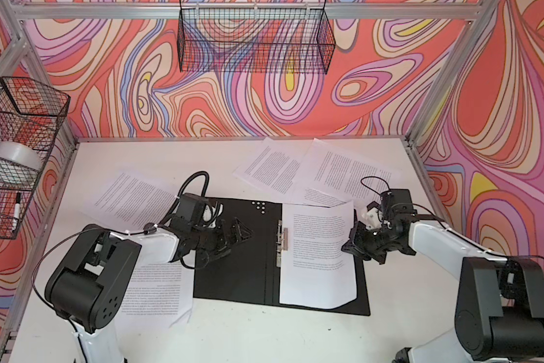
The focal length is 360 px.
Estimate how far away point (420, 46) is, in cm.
103.1
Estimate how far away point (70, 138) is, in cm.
123.0
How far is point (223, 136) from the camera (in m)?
1.270
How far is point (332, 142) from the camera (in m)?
1.247
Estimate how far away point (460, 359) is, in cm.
52.5
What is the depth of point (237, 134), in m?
1.270
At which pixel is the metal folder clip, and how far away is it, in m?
(282, 239), 0.978 m
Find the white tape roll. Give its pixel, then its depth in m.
(9, 164), 0.709 m
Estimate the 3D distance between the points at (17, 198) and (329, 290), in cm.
75.3
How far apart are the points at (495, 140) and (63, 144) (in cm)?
128.4
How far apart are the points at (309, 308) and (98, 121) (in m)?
0.886
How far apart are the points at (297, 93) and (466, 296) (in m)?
0.797
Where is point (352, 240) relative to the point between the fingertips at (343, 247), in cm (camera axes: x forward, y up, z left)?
-10.3, 3.8, 1.3
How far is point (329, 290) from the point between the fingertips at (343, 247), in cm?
11.8
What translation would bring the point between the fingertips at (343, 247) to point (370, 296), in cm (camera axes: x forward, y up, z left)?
-4.8, -11.0, -5.2
